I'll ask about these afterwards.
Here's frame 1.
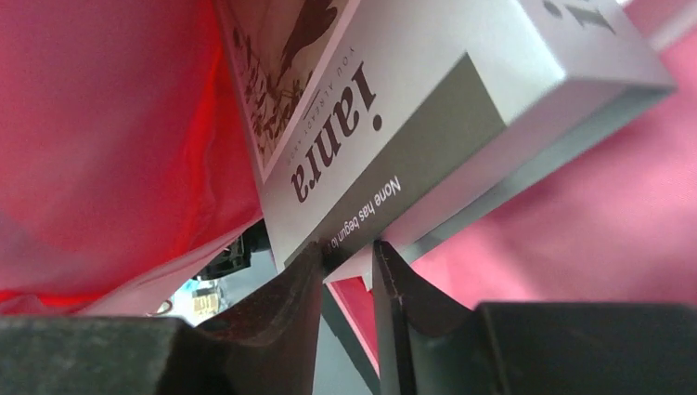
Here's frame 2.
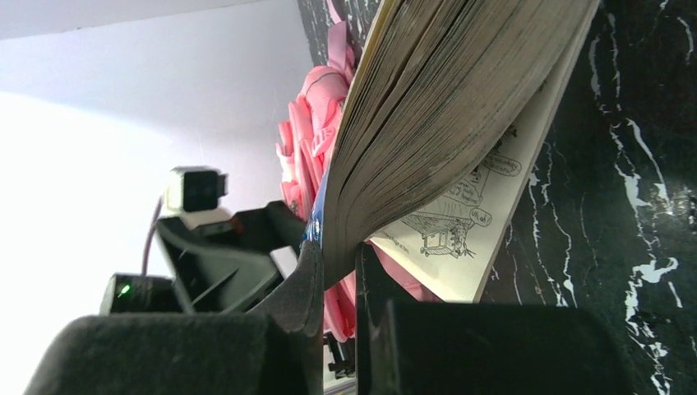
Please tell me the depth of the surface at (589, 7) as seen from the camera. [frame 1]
3.9 in
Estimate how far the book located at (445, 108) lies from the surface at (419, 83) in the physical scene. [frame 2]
0.5 in
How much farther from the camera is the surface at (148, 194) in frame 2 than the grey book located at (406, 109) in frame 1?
29.9 in
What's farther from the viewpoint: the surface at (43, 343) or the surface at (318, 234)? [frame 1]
The surface at (318, 234)
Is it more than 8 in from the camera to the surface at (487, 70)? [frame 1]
No
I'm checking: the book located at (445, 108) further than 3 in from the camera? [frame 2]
Yes
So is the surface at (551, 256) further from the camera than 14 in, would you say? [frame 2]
No
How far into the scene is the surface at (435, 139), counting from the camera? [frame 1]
4.0 in
